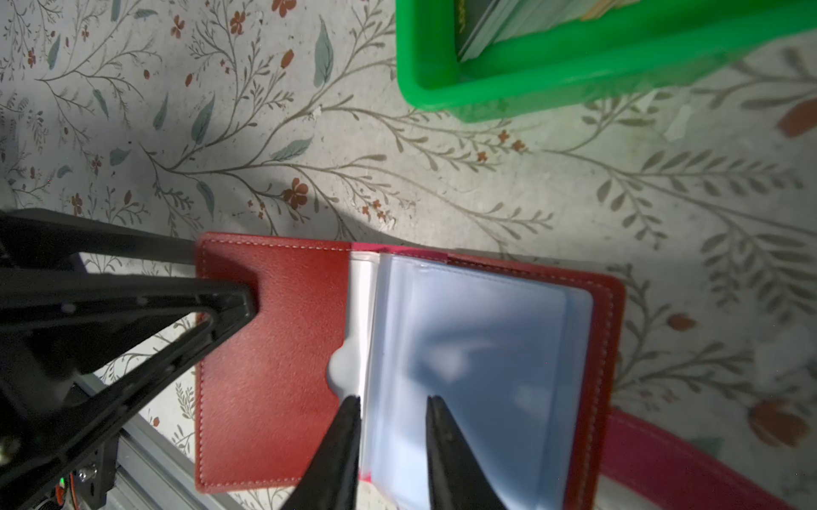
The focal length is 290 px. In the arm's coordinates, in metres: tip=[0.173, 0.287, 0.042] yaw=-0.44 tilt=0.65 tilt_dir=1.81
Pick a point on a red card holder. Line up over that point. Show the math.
Red card holder: at (268, 400)
Where the gripper would land: (416, 383)
Gap right in the image ≈ -0.060 m
Gap up in the image ≈ -0.009 m
Image right, in the arm's axes = (cos(yaw), sin(yaw)) = (cos(-0.44), sin(-0.44)) = (0.905, -0.426)
Image up, in the arm's axes = (-sin(yaw), cos(yaw)) = (0.426, 0.905)
Move = gap right × image right + gap up × image up = -0.060 × (0.905, -0.426) + (-0.009) × (0.426, 0.905) = (-0.058, 0.017) m
Goal = tip + move = (0.173, 0.287) + (-0.058, 0.017) = (0.115, 0.304) m
Length of the move = √((-0.058)² + 0.017²) = 0.060 m
Lined up to begin with (within 0.02 m)? 0.060 ≥ 0.02, so no
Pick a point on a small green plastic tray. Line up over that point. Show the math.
Small green plastic tray: at (608, 68)
Where the gripper would land: (416, 383)
Gap right in the image ≈ 0.058 m
Gap up in the image ≈ 0.087 m
Image right, in the arm's axes = (cos(yaw), sin(yaw)) = (cos(-0.44), sin(-0.44)) = (0.905, -0.426)
Image up, in the arm's axes = (-sin(yaw), cos(yaw)) = (0.426, 0.905)
Move = gap right × image right + gap up × image up = 0.058 × (0.905, -0.426) + 0.087 × (0.426, 0.905) = (0.090, 0.054) m
Goal = tip + move = (0.173, 0.287) + (0.090, 0.054) = (0.263, 0.341) m
Length of the move = √(0.090² + 0.054²) = 0.105 m
Lined up to begin with (within 0.02 m)? 0.105 ≥ 0.02, so no
